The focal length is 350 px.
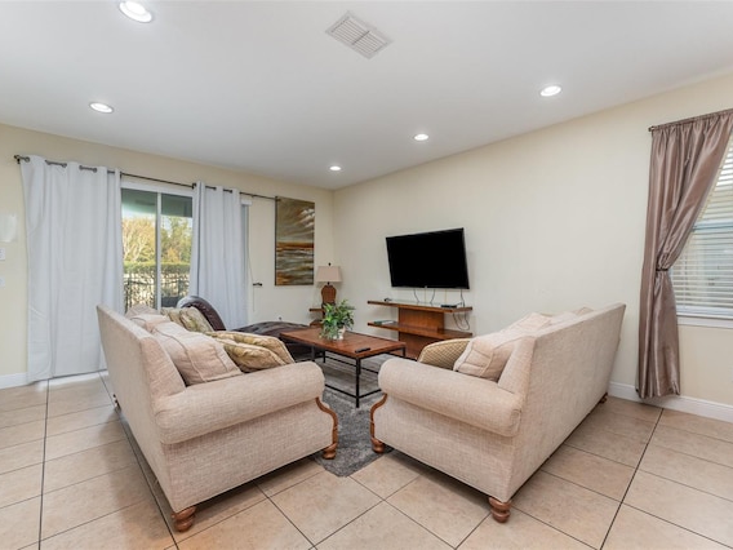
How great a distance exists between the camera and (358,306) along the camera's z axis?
5.61 m

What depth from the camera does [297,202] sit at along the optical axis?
564 centimetres

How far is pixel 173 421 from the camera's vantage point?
144 centimetres

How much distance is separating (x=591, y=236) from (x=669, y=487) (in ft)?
6.75

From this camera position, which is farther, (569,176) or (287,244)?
(287,244)

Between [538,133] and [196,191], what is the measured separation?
4.09 metres

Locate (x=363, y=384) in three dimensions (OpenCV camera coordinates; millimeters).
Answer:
(-26, 1060, 3382)

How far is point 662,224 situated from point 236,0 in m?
3.31

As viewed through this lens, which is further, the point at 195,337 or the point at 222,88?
the point at 222,88

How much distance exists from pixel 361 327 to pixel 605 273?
11.3 feet

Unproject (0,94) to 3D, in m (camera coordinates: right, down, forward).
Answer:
(-2.96, -1.46, 2.91)

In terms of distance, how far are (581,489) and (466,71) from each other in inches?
107

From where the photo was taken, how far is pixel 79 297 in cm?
382

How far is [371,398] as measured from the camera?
3055 millimetres

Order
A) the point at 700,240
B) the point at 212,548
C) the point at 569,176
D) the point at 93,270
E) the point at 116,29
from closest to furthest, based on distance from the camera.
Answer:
the point at 212,548 < the point at 116,29 < the point at 700,240 < the point at 569,176 < the point at 93,270

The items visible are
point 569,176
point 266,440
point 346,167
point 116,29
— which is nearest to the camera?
point 266,440

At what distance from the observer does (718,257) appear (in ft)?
8.44

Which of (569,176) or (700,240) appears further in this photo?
(569,176)

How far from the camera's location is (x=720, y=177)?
8.33ft

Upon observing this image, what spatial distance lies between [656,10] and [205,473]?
11.0 ft

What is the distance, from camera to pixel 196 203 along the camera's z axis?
455 cm

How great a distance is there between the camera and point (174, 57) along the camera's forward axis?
238 cm

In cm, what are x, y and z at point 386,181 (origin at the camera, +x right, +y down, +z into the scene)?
(30, -139, 514)
